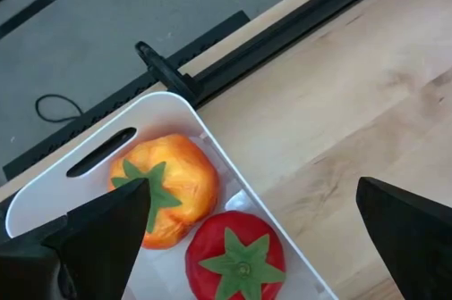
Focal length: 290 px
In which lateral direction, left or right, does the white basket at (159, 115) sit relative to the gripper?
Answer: left
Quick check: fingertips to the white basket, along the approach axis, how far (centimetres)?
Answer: 9.4 cm
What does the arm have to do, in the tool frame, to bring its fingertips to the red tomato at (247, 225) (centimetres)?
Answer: right 0.2 cm, then down 5.2 cm, then forward 5.2 cm
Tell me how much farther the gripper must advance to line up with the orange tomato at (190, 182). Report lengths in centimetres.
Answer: 6.7 cm
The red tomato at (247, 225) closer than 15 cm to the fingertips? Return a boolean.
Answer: true
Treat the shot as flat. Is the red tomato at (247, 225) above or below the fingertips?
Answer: below
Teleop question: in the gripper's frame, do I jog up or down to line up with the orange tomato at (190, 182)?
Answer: down
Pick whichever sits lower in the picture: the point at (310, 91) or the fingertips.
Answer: the fingertips
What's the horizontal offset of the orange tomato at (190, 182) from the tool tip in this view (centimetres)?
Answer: left 3.4 cm
